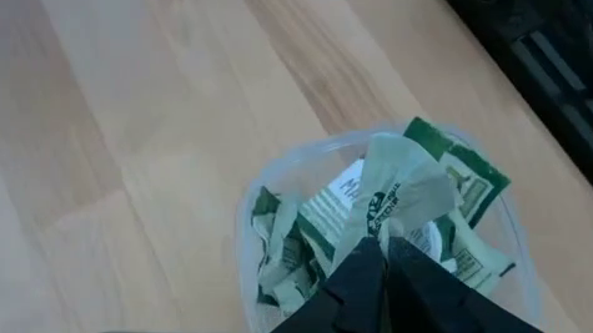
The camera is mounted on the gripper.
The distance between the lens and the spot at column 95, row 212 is 18.9 centimetres.
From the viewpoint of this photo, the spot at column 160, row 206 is 18.8 centimetres away.
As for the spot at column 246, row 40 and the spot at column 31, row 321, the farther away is the spot at column 246, row 40.
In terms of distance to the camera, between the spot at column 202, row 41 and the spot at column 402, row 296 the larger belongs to the spot at column 202, row 41.
